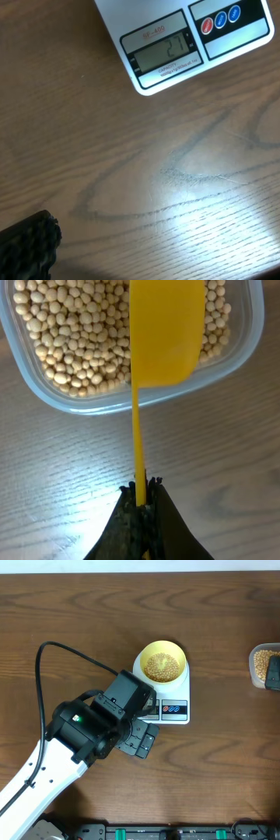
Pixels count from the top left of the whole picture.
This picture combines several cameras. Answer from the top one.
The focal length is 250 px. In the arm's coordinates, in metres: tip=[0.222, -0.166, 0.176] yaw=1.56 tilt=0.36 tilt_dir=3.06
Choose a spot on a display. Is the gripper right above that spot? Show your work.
Display: pixel (160, 54)
Going straight down, the gripper lands at: (168, 155)
Offset right in the image ≈ -0.010 m
Offset up in the image ≈ 0.104 m
Image right, in the arm's axes = (cos(yaw), sin(yaw)) = (cos(1.56), sin(1.56)) = (0.011, 1.000)
Image up, in the arm's axes = (-sin(yaw), cos(yaw)) = (-1.000, 0.011)
Move = offset right × image right + offset up × image up = -0.010 × (0.011, 1.000) + 0.104 × (-1.000, 0.011) = (-0.104, -0.009) m
Target = tip + move = (0.222, -0.166) + (-0.104, -0.009) = (0.118, -0.175) m
Length of the move = √((-0.104)² + (-0.009)²) = 0.104 m
Lined up (within 0.02 m)? 0.104 ≥ 0.02, so no
